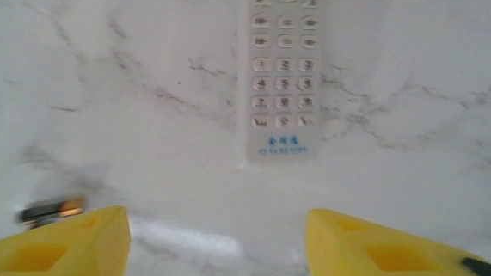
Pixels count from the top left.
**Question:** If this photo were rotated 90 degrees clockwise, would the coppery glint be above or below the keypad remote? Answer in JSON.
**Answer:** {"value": "above"}

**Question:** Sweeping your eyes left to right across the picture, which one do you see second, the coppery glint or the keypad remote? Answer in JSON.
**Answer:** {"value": "the keypad remote"}

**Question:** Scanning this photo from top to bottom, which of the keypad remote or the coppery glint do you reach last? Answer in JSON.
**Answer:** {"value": "the coppery glint"}

